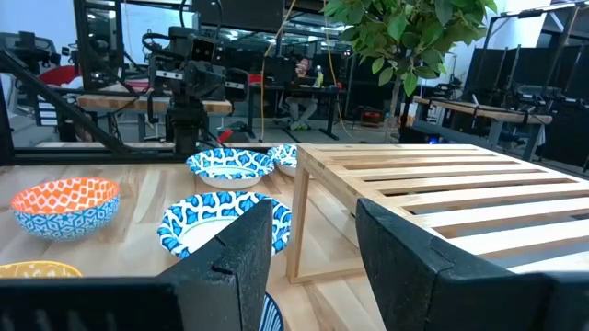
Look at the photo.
Going by the hand-eye camera, the hand must shift toward the yellow bowl located at 31,269 down.
The axial distance from the jaws to the yellow bowl located at 31,269 is 12 cm.
